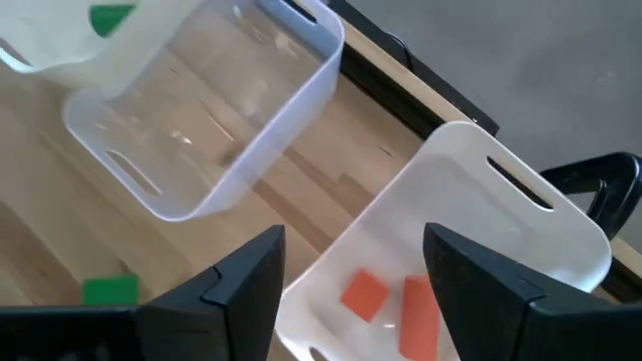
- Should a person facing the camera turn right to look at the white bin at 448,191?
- No.
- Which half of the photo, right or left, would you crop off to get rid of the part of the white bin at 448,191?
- Right.
